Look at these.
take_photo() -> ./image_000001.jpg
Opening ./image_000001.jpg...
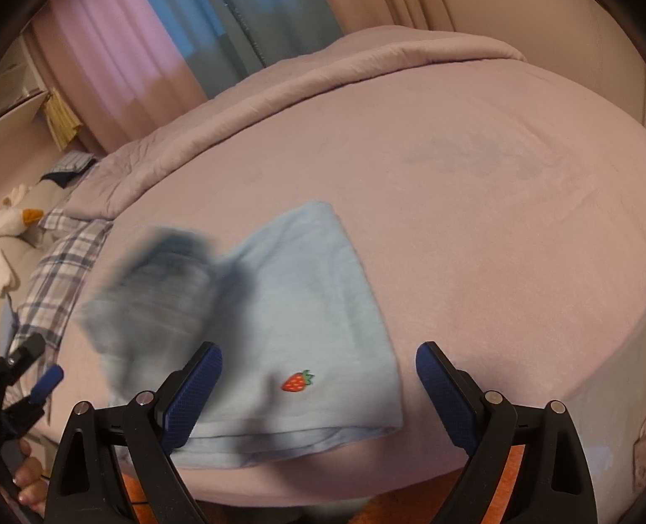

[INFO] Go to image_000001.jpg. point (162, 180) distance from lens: 712 millimetres
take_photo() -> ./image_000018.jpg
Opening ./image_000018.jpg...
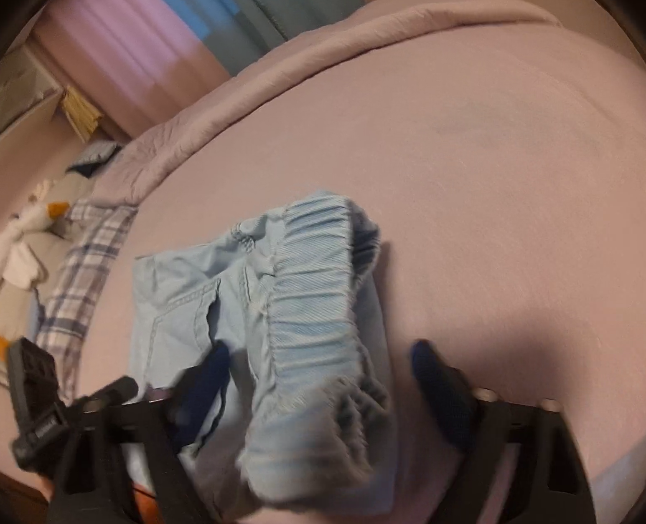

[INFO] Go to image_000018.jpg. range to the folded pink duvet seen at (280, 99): 519 millimetres
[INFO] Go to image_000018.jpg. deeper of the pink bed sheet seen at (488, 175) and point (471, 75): Point (471, 75)
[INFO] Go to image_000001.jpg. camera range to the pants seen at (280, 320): 181 millimetres
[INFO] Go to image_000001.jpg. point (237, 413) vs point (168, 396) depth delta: 71 millimetres
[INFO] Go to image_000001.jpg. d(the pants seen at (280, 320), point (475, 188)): 203 millimetres
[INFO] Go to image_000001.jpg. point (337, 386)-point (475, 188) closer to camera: Point (337, 386)
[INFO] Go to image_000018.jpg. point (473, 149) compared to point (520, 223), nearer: Point (520, 223)
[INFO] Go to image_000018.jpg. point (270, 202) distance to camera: 260 millimetres
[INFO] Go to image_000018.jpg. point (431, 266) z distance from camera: 128 millimetres
